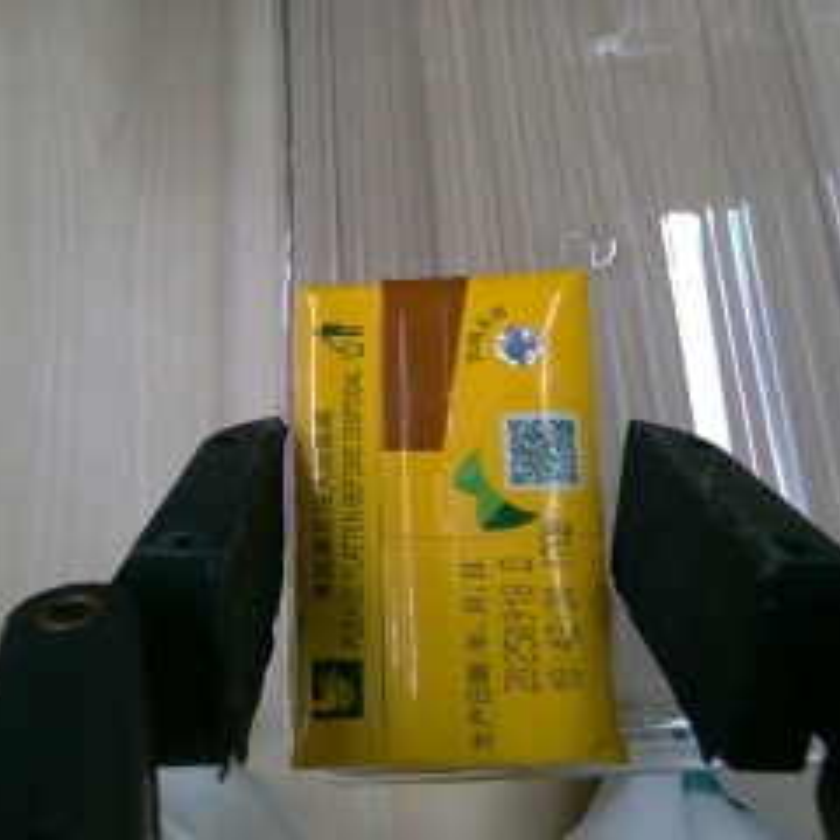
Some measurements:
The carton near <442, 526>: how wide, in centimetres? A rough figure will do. ~3 centimetres
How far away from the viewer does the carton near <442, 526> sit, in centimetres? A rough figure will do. ~8 centimetres
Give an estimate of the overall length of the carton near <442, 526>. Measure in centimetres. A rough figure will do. ~5 centimetres
